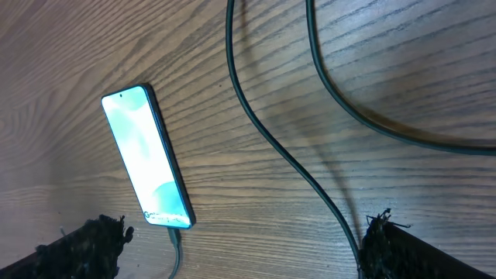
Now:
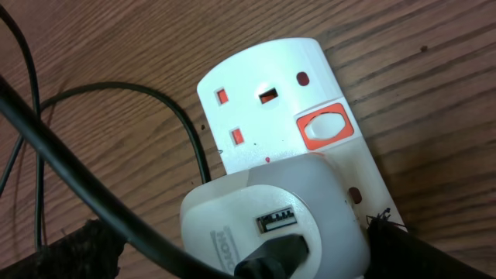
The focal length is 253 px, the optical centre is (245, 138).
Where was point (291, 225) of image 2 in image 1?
out of view
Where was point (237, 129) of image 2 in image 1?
out of view
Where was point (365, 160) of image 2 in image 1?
out of view
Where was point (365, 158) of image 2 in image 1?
out of view
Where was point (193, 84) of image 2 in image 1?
out of view
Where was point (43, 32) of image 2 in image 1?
out of view
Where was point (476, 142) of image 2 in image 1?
out of view
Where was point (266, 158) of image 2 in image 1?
out of view
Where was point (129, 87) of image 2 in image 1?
out of view
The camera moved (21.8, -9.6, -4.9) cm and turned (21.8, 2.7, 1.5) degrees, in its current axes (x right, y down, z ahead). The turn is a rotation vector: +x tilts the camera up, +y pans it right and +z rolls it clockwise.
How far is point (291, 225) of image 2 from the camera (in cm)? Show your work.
Match in image 1: out of view, so can't triangulate
Depth ≈ 7.8 cm
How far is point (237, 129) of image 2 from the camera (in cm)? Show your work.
Match in image 1: out of view, so can't triangulate
Depth ≈ 12.4 cm
